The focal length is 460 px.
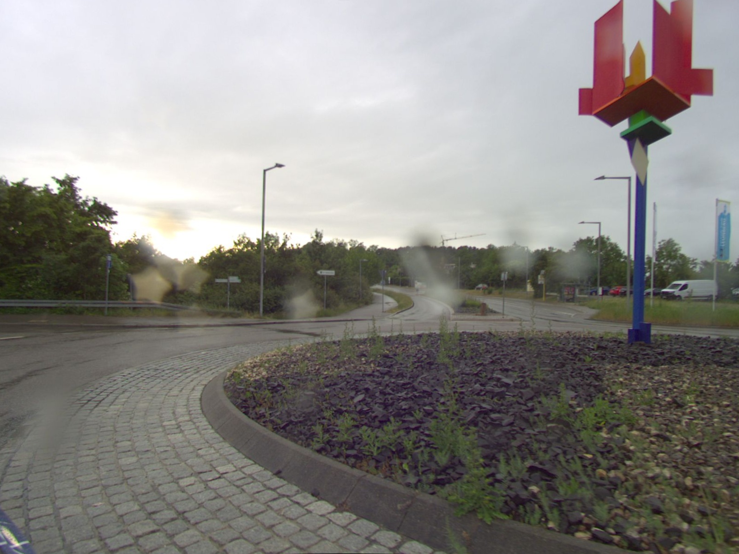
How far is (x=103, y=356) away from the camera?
1079cm

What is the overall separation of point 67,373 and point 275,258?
28280 millimetres

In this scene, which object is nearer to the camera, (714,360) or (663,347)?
(714,360)

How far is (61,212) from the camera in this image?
24495mm

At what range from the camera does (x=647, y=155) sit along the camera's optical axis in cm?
893

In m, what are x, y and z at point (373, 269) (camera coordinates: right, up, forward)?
(0.56, 1.12, 70.90)

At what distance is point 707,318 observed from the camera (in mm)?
23267

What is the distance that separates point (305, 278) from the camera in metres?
36.4

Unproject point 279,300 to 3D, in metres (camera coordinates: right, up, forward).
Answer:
(-6.52, -1.66, 32.98)

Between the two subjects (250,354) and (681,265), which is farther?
(681,265)

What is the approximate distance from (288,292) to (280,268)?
105 inches

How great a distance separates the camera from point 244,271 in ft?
121

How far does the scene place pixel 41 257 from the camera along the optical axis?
22.9 metres

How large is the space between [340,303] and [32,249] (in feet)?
71.3

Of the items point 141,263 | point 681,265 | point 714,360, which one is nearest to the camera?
point 714,360

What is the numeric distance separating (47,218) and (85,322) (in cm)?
622

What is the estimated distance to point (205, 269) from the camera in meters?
43.4

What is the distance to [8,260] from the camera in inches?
883

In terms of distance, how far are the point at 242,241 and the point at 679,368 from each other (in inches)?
1397

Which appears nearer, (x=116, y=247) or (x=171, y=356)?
(x=171, y=356)

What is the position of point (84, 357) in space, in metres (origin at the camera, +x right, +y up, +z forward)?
(-6.60, -1.82, 10.35)

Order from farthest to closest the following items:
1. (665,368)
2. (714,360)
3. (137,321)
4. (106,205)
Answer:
(106,205)
(137,321)
(714,360)
(665,368)

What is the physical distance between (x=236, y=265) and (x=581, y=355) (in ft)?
110
